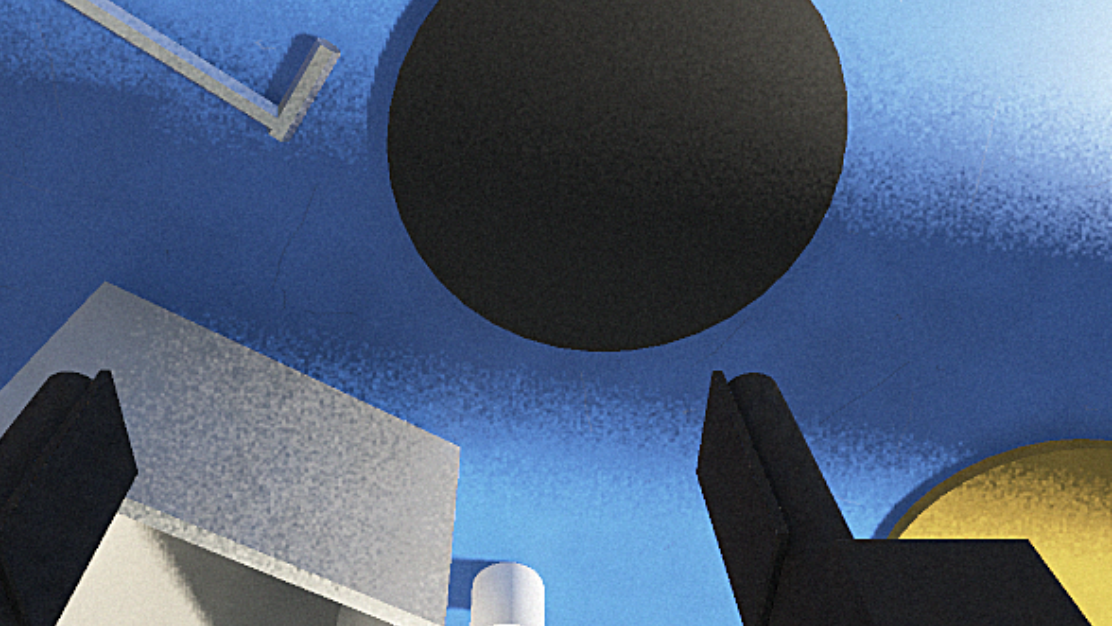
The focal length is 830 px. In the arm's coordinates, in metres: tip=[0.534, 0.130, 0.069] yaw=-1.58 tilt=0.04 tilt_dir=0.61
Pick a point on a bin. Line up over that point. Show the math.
Bin: at (250, 500)
Where the gripper would land: (455, 196)
Offset right in the image ≈ -0.041 m
Offset up in the image ≈ -0.050 m
Image right, in the arm's axes = (cos(yaw), sin(yaw)) = (cos(-1.58), sin(-1.58)) = (-0.009, -1.000)
Image up, in the arm's axes = (-sin(yaw), cos(yaw)) = (1.000, -0.009)
Move = offset right * image right + offset up * image up = -0.041 * (-0.009, -1.000) + (-0.050) * (1.000, -0.009) = (-0.050, 0.041) m
New position = tip + move = (0.534, 0.130) + (-0.050, 0.041) = (0.484, 0.171) m
Length of the move = sqrt((-0.050)^2 + 0.041^2) = 0.065 m
Lined up to begin with (within 0.02 m)? 0.065 >= 0.02, so no
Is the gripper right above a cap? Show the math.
Cap: at (507, 619)
Where the gripper would land: (455, 196)
Offset right in the image ≈ 0.013 m
Offset up in the image ≈ -0.116 m
Image right, in the arm's axes = (cos(yaw), sin(yaw)) = (cos(-1.58), sin(-1.58)) = (-0.009, -1.000)
Image up, in the arm's axes = (-sin(yaw), cos(yaw)) = (1.000, -0.009)
Move = offset right * image right + offset up * image up = 0.013 * (-0.009, -1.000) + (-0.116) * (1.000, -0.009) = (-0.116, -0.012) m
New position = tip + move = (0.534, 0.130) + (-0.116, -0.012) = (0.418, 0.118) m
Length of the move = sqrt((-0.116)^2 + (-0.012)^2) = 0.117 m
Lined up (within 0.02 m)? 0.117 >= 0.02, so no
